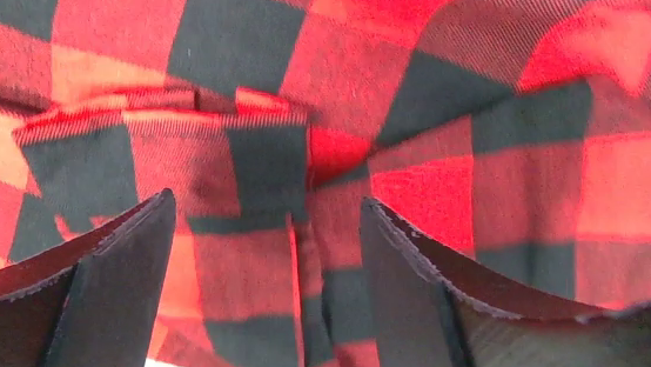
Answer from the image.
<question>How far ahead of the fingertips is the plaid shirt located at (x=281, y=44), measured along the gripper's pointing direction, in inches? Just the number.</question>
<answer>2.1</answer>
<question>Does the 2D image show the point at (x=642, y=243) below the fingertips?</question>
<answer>yes</answer>
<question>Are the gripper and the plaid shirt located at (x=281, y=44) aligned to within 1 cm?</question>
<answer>no</answer>
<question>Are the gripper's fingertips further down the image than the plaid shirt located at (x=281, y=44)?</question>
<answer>yes</answer>
